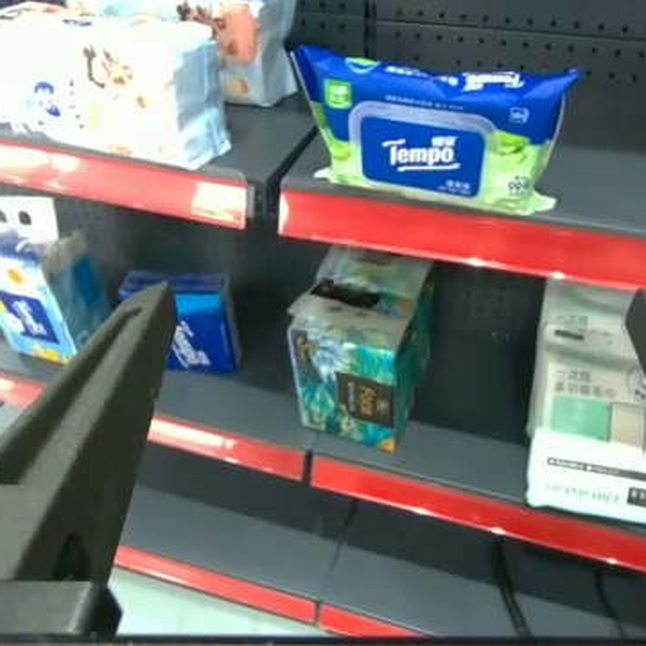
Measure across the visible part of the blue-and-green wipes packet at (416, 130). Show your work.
Real size ~ 18.2 cm
Endpoints: (317, 122), (555, 143)
Size in the image = sqrt((555 - 317)**2 + (143 - 122)**2) = 239 px
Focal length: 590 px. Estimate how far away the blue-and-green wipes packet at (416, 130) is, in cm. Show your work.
Distance = focal length * real size / size in the image = 590 * 18.2 / 239 = 44.9 cm
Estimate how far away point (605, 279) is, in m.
0.463
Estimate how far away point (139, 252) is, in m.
1.002
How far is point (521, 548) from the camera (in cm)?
104.1
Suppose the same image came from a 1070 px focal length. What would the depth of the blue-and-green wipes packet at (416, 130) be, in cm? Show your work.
Distance = focal length * real size / size in the image = 1070 * 18.2 / 239 = 81.5 cm
